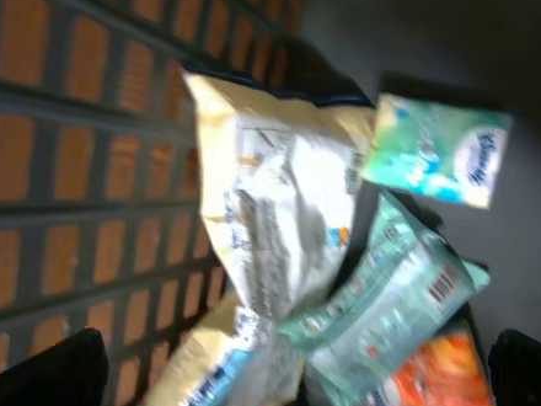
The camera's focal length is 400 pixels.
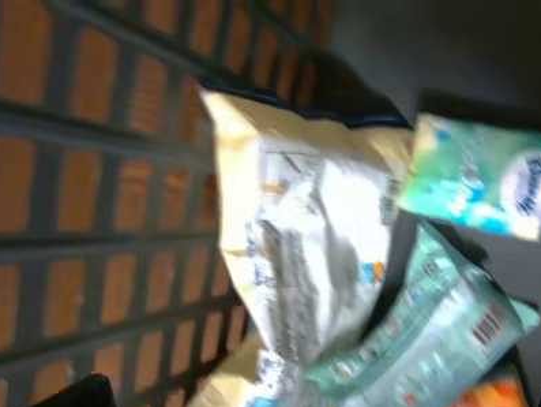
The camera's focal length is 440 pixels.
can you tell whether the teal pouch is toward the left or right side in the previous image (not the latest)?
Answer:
right
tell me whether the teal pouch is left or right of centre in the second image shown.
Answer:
right
